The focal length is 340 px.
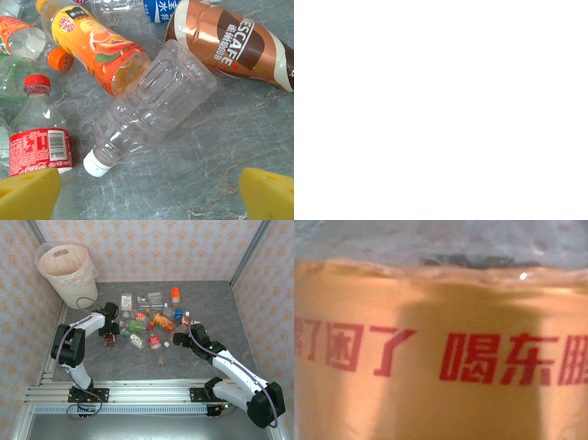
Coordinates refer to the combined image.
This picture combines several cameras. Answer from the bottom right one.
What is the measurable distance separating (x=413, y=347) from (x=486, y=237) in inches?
2.00

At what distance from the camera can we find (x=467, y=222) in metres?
0.094

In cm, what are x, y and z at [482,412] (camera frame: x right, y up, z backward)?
(0.7, -1.3, -5.3)

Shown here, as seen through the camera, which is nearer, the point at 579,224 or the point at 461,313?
the point at 461,313

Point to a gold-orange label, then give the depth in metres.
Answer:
(470,409), 0.053 metres

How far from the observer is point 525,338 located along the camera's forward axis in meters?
0.054

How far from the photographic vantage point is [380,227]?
97 mm

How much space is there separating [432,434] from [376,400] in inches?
0.41

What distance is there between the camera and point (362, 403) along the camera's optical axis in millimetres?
54

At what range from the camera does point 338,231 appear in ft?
0.334

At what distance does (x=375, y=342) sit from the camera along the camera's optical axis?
55mm

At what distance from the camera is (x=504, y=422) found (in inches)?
2.09

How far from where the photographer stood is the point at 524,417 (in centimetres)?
5.4

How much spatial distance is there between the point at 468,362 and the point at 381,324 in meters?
0.015

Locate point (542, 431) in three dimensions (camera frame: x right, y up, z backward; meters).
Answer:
(0.017, -0.017, -0.054)
